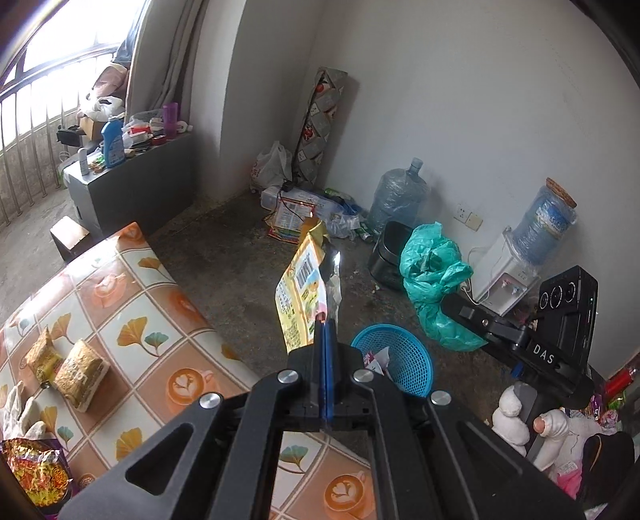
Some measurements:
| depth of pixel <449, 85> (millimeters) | 873 |
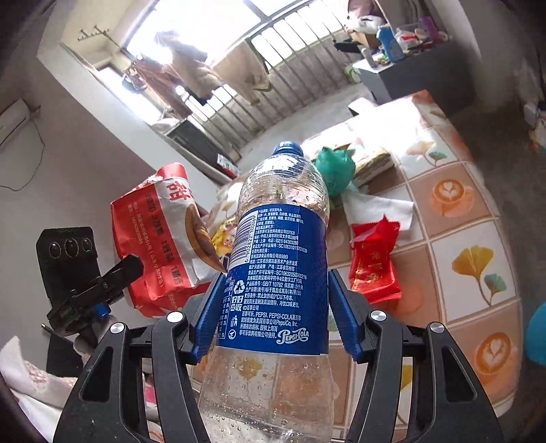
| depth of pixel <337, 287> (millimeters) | 96 |
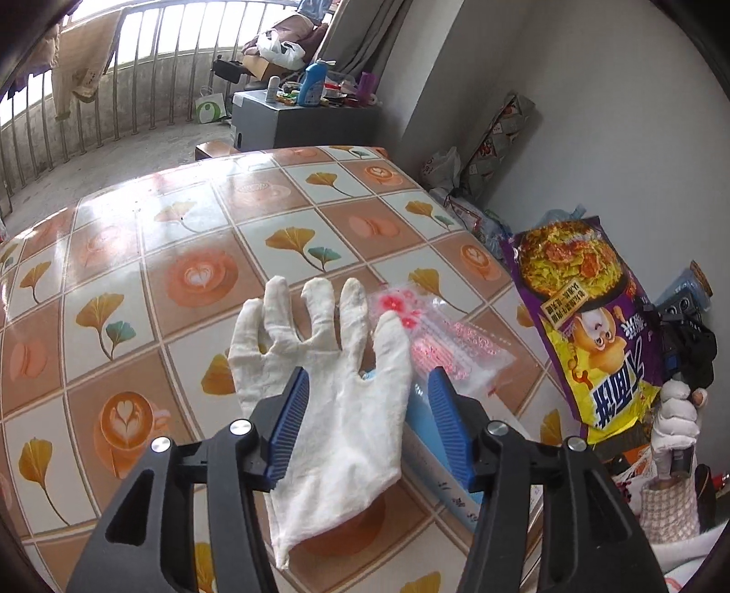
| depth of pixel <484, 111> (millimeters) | 1282 |
